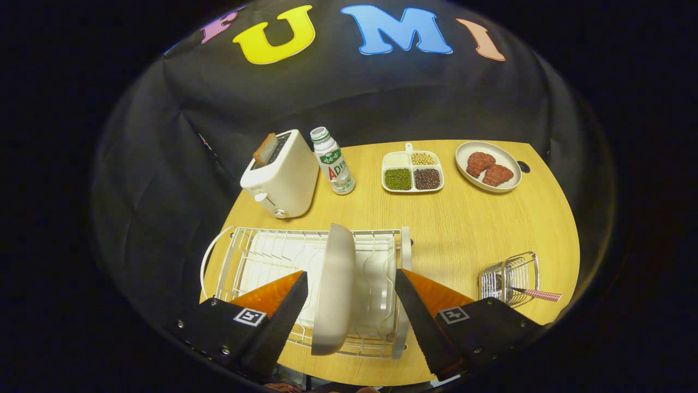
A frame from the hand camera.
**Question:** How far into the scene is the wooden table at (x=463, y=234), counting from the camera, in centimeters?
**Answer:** 32.0 centimeters.

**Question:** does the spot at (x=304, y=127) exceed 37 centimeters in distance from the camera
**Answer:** Yes.

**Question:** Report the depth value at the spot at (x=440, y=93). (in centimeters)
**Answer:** 47.6 centimeters.

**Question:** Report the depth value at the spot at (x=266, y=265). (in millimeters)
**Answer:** 370 millimeters.

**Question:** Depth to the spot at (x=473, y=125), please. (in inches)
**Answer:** 22.5 inches.

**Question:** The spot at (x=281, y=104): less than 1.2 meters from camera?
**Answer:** Yes.

